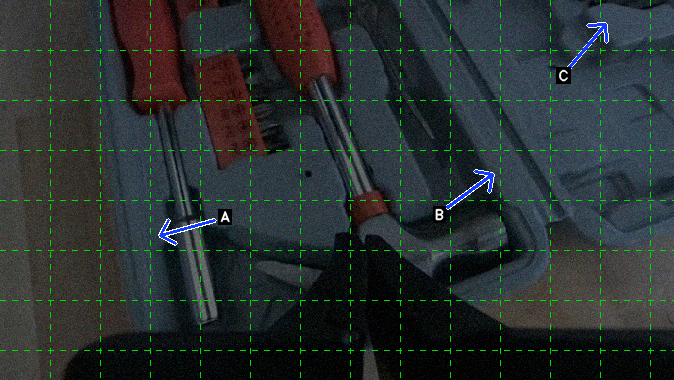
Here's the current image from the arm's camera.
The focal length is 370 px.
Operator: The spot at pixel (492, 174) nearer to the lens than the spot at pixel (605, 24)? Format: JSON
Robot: {"answer": true}
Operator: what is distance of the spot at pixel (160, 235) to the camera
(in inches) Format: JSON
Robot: {"answer_in": 4.7}
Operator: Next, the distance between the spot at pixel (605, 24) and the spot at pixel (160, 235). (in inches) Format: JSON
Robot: {"answer_in": 7.6}
